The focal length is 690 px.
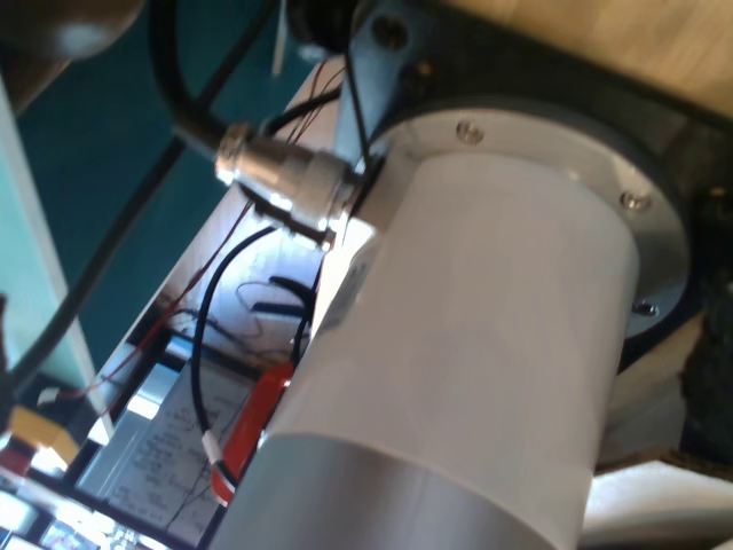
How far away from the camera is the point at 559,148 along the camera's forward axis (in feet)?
0.689

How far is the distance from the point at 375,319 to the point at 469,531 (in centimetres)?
6.5

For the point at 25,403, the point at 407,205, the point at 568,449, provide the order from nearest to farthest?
the point at 568,449, the point at 407,205, the point at 25,403

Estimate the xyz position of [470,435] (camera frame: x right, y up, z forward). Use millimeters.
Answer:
(27, -40, 180)

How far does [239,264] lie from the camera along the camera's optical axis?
2.009 m

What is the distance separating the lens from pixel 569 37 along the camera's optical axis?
19.8 centimetres

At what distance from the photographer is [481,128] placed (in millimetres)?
216

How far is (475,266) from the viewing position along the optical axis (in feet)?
0.682

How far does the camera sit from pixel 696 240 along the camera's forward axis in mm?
228

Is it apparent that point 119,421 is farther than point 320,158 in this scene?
Yes

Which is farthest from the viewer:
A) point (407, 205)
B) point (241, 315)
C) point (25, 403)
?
point (241, 315)

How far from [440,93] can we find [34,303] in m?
0.450

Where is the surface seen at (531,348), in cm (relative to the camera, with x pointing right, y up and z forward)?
(4.8, -2.0, 19.8)

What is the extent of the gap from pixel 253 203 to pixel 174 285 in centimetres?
214.4

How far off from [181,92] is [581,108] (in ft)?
0.454

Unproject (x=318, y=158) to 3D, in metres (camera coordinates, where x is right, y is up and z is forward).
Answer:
(-0.015, 0.041, 0.238)

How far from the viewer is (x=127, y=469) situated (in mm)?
2455

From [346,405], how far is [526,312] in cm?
5.9

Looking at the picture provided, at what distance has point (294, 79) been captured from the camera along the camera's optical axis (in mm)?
1271

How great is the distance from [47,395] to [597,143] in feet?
2.011

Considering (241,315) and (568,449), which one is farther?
(241,315)

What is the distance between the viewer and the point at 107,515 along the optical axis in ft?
5.988

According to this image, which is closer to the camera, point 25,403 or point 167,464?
point 25,403
